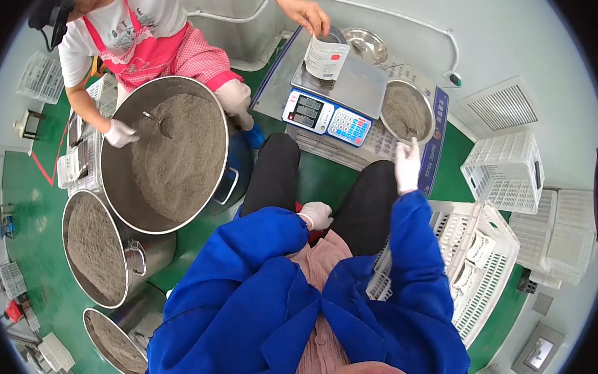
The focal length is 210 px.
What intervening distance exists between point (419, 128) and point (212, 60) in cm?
76.8

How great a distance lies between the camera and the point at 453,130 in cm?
118.2

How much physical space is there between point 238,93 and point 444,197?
139.6cm

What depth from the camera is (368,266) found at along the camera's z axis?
528 millimetres

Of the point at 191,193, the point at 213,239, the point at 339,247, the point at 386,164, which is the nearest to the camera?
the point at 213,239

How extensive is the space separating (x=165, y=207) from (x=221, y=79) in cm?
55.2

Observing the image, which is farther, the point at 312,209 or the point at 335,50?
the point at 312,209

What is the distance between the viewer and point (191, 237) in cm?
97.9

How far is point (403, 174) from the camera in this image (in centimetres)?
46.2

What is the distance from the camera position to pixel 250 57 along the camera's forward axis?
0.946m

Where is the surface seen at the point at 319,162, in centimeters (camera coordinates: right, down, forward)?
(10.7, -12.8, 106.8)

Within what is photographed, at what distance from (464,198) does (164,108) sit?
1.900 m

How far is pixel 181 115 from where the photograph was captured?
0.679 metres

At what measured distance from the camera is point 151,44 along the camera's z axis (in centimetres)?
40.6

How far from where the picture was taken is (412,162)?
0.470m

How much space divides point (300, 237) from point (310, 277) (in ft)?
0.315

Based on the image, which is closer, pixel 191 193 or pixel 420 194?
pixel 420 194

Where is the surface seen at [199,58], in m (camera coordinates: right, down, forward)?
(-0.326, -0.434, 0.539)

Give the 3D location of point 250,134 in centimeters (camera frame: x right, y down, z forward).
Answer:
(-22.8, -25.4, 95.8)

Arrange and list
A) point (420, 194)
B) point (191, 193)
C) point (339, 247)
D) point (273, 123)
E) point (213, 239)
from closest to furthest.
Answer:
point (213, 239) → point (420, 194) → point (339, 247) → point (191, 193) → point (273, 123)

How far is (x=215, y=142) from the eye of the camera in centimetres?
72.0

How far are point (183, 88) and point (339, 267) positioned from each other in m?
0.757
